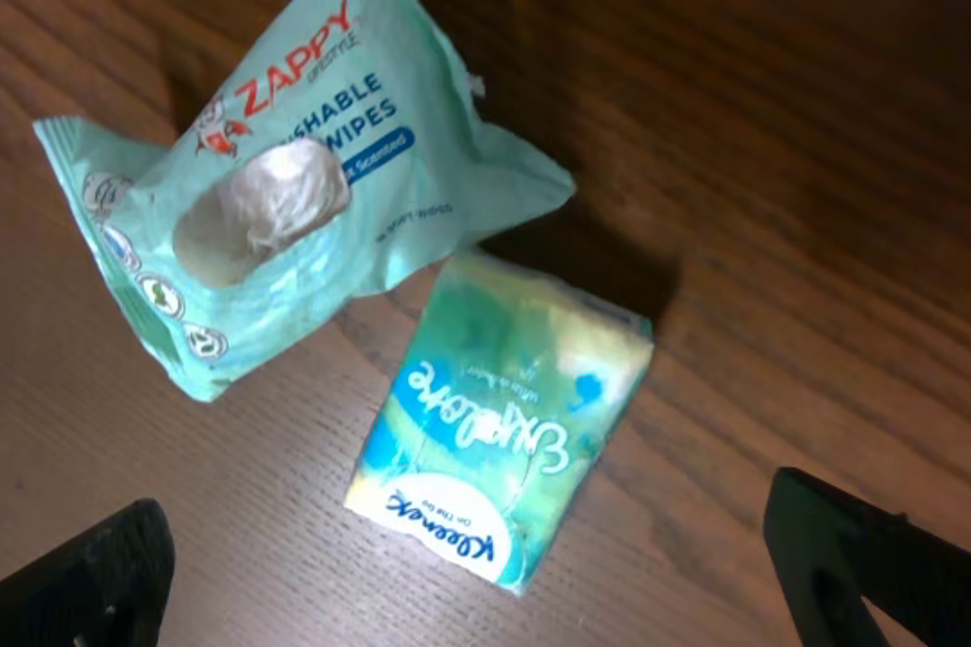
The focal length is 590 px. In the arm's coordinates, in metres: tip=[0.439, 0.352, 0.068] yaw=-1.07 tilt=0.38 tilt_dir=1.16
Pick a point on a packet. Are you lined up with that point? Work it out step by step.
Packet: at (525, 360)
Going straight down, the gripper lands at: (494, 446)
Offset right in the image ≈ 0.006 m
Offset up in the image ≈ 0.022 m
Image right, in the arm's axes = (cos(yaw), sin(yaw)) = (cos(-1.07), sin(-1.07)) = (0.480, -0.877)
Image up, in the arm's axes = (-sin(yaw), cos(yaw)) = (0.877, 0.480)
Move = offset right * image right + offset up * image up = 0.006 * (0.480, -0.877) + 0.022 * (0.877, 0.480) = (0.022, 0.005) m
Goal = tip + move = (0.439, 0.352) + (0.022, 0.005) = (0.461, 0.357) m
Distance to move = sqrt(0.022^2 + 0.005^2) = 0.023 m
Lined up (within 0.02 m)? 0.023 >= 0.02, so no
